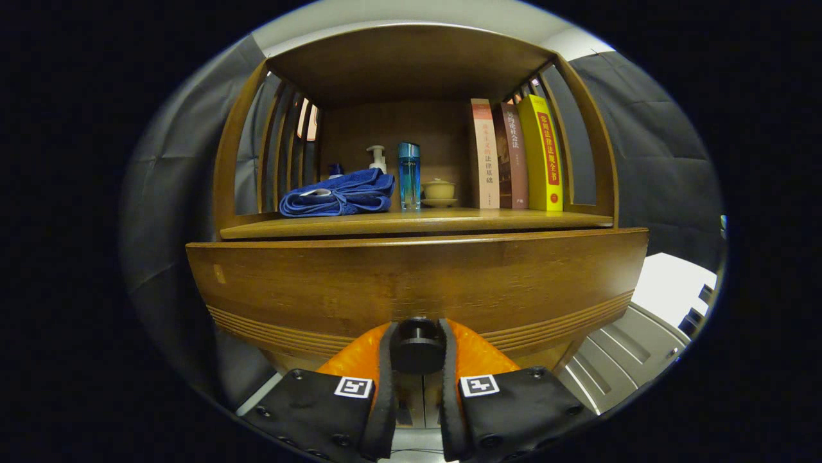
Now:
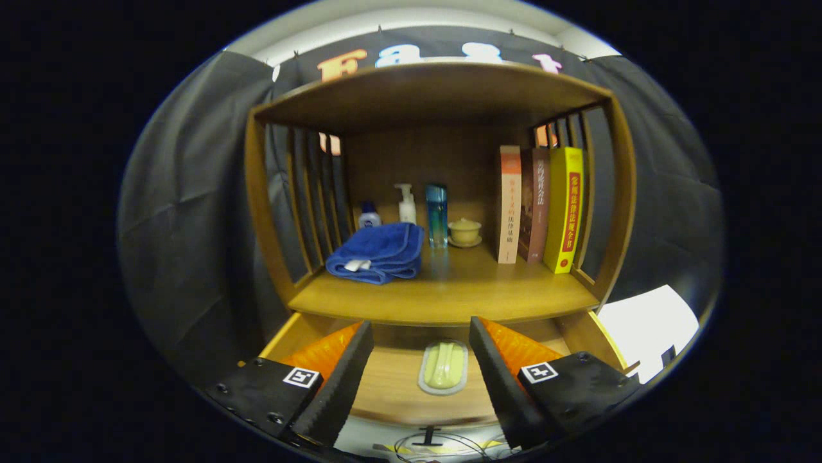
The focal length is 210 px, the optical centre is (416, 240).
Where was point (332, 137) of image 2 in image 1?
[314, 108]
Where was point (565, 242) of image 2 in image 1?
[549, 174]
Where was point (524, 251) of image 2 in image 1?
[508, 200]
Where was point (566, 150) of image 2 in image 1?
[530, 97]
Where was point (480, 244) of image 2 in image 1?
[457, 204]
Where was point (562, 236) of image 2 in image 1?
[544, 169]
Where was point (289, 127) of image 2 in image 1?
[284, 80]
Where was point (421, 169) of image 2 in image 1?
[395, 136]
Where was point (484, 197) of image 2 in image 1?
[459, 161]
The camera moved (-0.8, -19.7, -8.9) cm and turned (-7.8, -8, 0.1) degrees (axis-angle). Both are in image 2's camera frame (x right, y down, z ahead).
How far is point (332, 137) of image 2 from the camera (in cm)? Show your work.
Match in image 1: (314, 108)
Lens distortion: too large to triangulate
Estimated depth ≈ 54.6 cm
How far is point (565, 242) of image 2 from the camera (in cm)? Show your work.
Match in image 1: (549, 174)
Lens distortion: too large to triangulate
Estimated depth ≈ 36.4 cm
